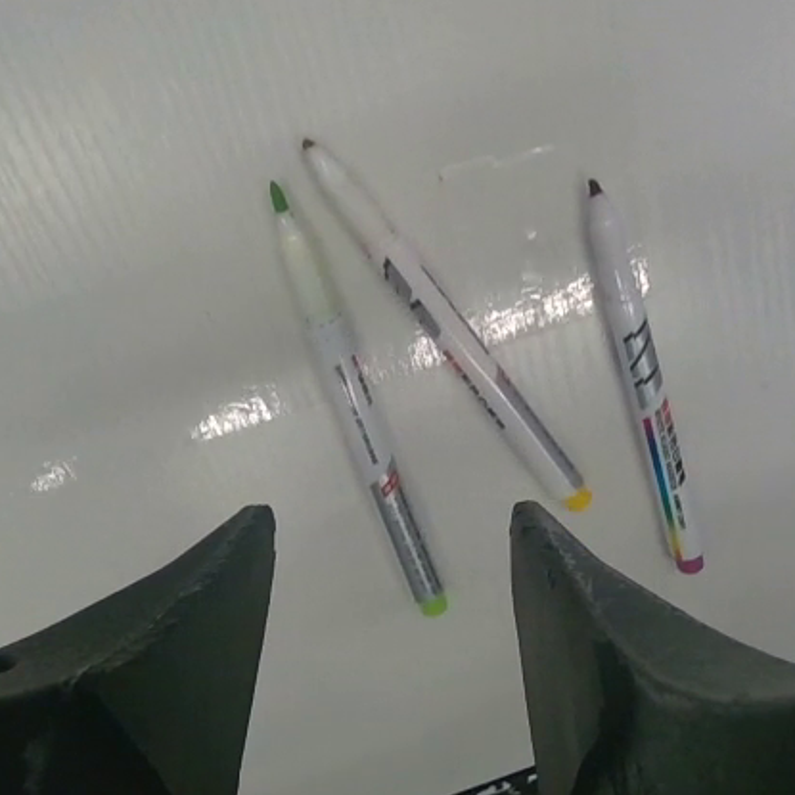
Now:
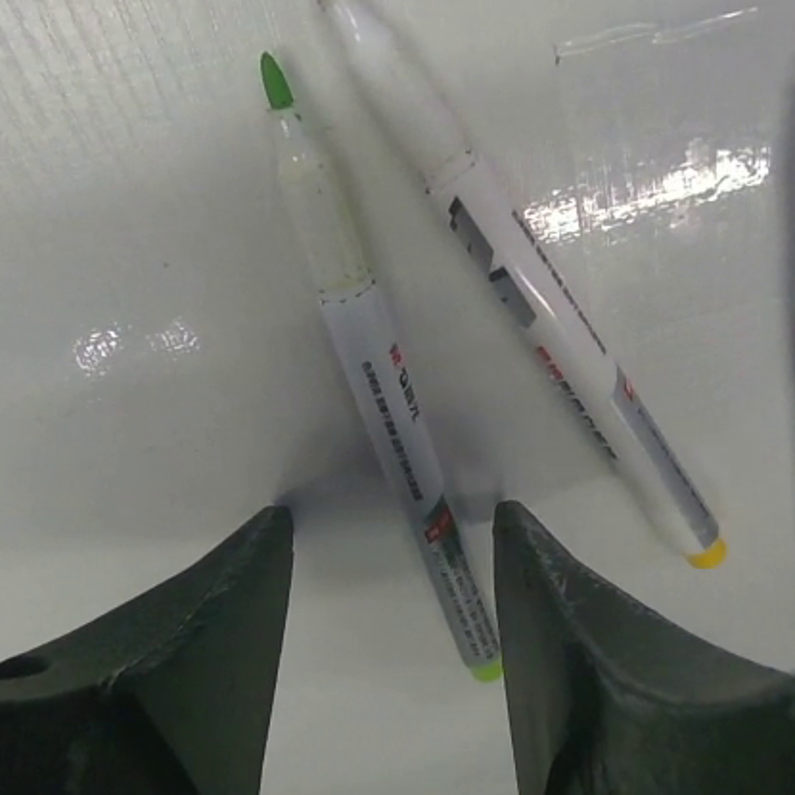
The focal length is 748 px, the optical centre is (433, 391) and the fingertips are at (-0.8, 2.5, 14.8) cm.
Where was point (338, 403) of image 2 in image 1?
[317, 399]
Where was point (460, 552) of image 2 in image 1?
[406, 504]
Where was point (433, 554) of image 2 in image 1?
[388, 506]
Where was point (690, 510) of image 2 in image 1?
[562, 465]
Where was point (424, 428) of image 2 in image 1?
[376, 411]
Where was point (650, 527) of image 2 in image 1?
[534, 479]
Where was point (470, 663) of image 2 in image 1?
[420, 599]
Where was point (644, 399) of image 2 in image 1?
[517, 384]
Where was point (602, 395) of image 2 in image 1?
[488, 380]
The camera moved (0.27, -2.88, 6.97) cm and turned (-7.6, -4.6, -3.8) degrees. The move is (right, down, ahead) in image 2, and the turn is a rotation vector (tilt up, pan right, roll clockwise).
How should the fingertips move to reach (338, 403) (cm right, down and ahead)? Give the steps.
In image 1: (317, 399)
Lens distortion: small
Corrected for the turn = (317, 399) rotated by (7.6, 4.6, 3.8) degrees = (380, 294)
Parallax in y = 294 - 403 = -109 px
Pixels from centre = 294 - 391 = -97 px
Depth = (focal length * move down - pixels from centre * move ahead) / parallax = (748 * (-2.88) - (-97) * 6.97) / (-109) = (-2154.24 - (-676.09)) / (-109) = -1478.15 / (-109) = 13.6 cm
Right of the camera = (x - centre x) * depth / focal length = (338 - 433) * 13.6 / 748 = -1.7 cm
Down from the camera = (y - centre y) * depth / focal length = (403 - 391) * 13.6 / 748 = 0.2 cm
From the fingertips = (right, down, depth) - fingertips = (-1.7, 0.2, 13.6) - (-0.8, 2.5, 14.8) = (-0.9, -2.3, -1.2) cm
Between the fingers? no
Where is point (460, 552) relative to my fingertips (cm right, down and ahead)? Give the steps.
In image 1: (406, 504)
Lens distortion: small
Corrected for the turn = (406, 504) rotated by (7.6, 4.6, 3.8) degrees = (462, 404)
Parallax in y = 404 - 552 = -148 px
Pixels from centre = 404 - 391 = 13 px
Depth = (focal length * move down - pixels from centre * move ahead) / parallax = (748 * (-2.88) - 13 * 6.97) / (-148) = (-2154.24 - 90.61) / (-148) = -2244.85 / (-148) = 15.2 cm
Right of the camera = (x - centre x) * depth / focal length = (460 - 433) * 15.2 / 748 = 0.5 cm
Down from the camera = (y - centre y) * depth / focal length = (552 - 391) * 15.2 / 748 = 3.3 cm
From the fingertips = (right, down, depth) - fingertips = (0.5, 3.3, 15.2) - (-0.8, 2.5, 14.8) = (1.3, 0.8, 0.4) cm
Between the fingers? yes
